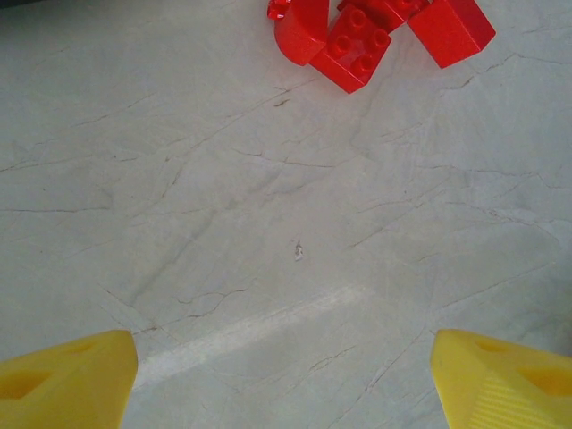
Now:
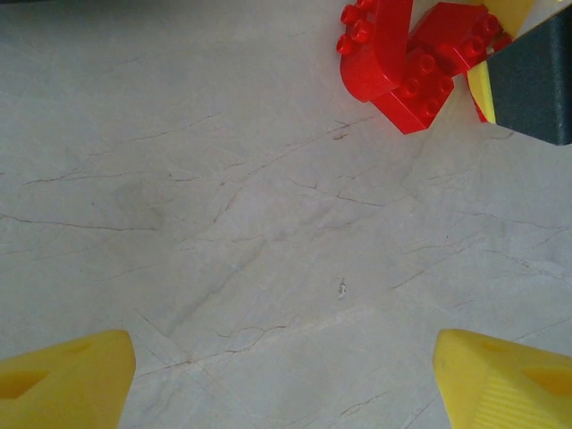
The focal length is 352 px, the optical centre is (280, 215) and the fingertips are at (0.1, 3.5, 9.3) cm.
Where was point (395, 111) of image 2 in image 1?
[332, 70]
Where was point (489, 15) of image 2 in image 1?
out of view
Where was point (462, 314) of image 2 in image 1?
[427, 267]
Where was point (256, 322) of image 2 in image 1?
[215, 287]
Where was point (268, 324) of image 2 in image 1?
[227, 289]
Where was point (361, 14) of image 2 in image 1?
out of view
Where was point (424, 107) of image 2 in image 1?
[359, 63]
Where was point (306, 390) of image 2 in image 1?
[272, 348]
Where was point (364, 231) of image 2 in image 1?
[316, 194]
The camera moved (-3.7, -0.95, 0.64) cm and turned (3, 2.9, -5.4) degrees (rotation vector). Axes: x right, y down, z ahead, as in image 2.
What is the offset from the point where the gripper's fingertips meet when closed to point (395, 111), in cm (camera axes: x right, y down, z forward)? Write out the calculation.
Match in image 1: (332, 70)
Lens distortion: small
Without the rotation = (332, 70) rotated by (-3, -2.9, 5.4) degrees = (325, 97)
Parallax in x = 325 - 395 = -70 px
Pixels from centre = 325 - 280 = 45 px
Depth = (focal length * move right - pixels from centre * move ahead) / parallax = (352 * (-3.7) - 45 * 0.64) / (-70) = (-1302.4 - 28.8) / (-70) = -1331.2 / (-70) = 19.0 cm
Right of the camera = (x - centre x) * depth / focal length = (395 - 280) * 19.0 / 352 = 6.2 cm
Down from the camera = (y - centre y) * depth / focal length = (111 - 215) * 19.0 / 352 = -5.6 cm
From the fingertips = (right, down, depth) - fingertips = (6.2, -5.6, 19.0) - (0.1, 3.5, 9.3) = (6.1, -9.1, 9.7) cm
Between the fingers? no
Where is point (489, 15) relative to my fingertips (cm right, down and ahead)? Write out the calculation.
Match in image 1: out of view, so can't triangulate
Depth by eye ≈ 18.6 cm
Right of the camera ≈ 11.2 cm
Down from the camera ≈ -10.7 cm
From the fingertips = (right, down, depth) - fingertips = (11.2, -10.7, 18.6) - (0.1, 3.5, 9.3) = (11.1, -14.2, 9.3) cm
Between the fingers? no
